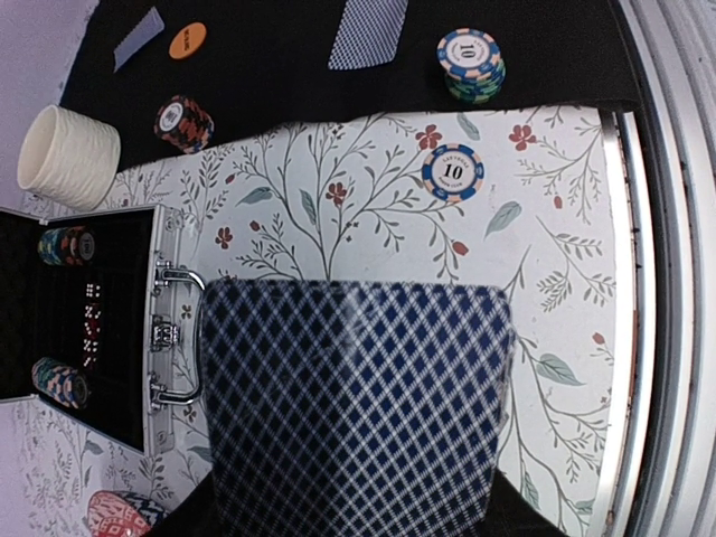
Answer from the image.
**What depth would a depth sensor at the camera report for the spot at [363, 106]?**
10.1 inches

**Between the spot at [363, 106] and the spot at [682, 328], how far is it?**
10.4 inches

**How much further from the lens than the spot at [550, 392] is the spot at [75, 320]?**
4.9 inches

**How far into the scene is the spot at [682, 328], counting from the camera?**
6.9 inches

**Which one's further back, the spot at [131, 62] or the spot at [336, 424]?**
the spot at [131, 62]

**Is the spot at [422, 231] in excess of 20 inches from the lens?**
no

